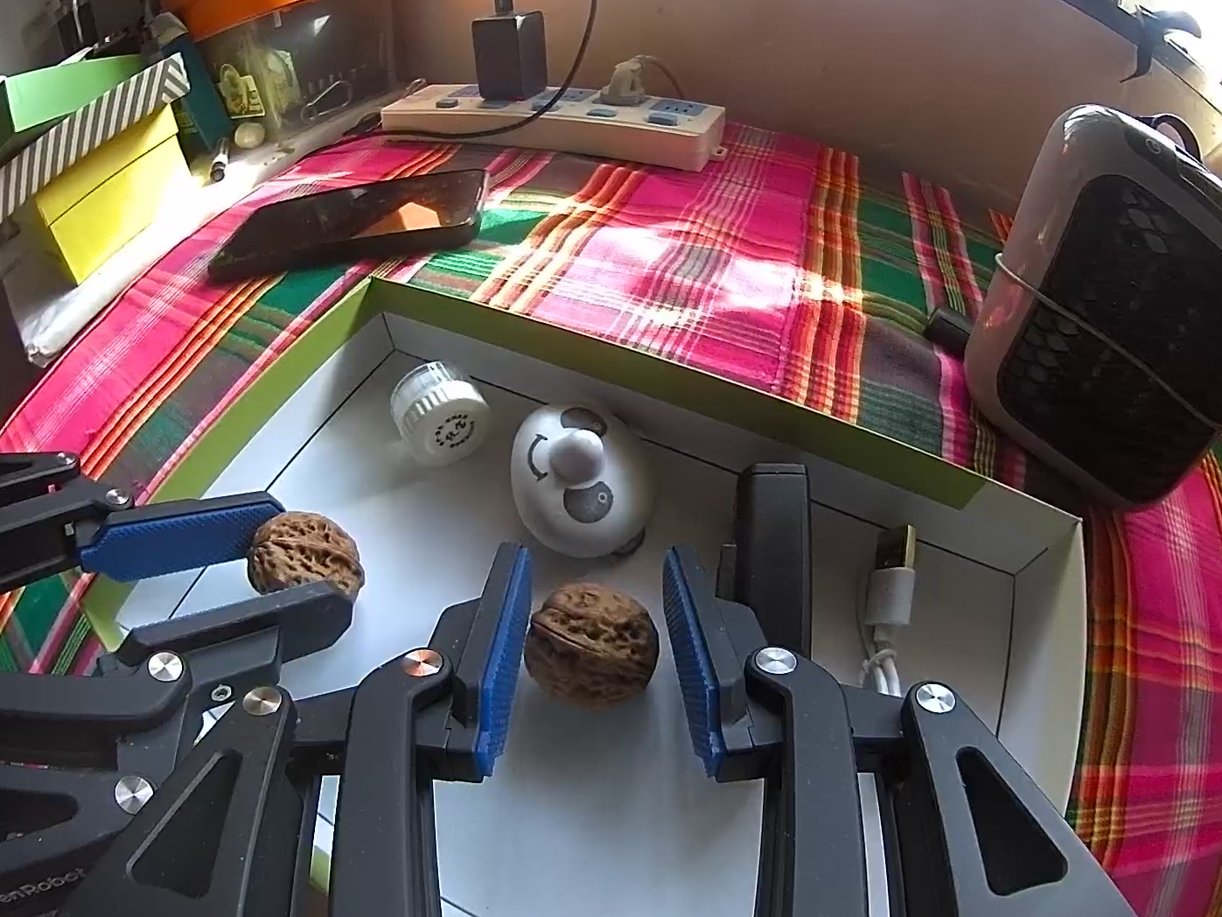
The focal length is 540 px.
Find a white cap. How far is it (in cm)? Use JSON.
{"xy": [441, 422], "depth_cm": 14.7}
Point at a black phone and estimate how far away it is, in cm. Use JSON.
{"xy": [352, 222], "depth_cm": 24.7}
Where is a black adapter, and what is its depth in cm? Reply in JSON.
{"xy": [773, 528], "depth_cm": 11.8}
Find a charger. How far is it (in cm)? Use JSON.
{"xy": [510, 56], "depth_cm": 30.4}
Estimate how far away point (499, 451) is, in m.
0.164
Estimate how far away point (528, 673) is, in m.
0.113
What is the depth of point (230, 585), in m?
0.133
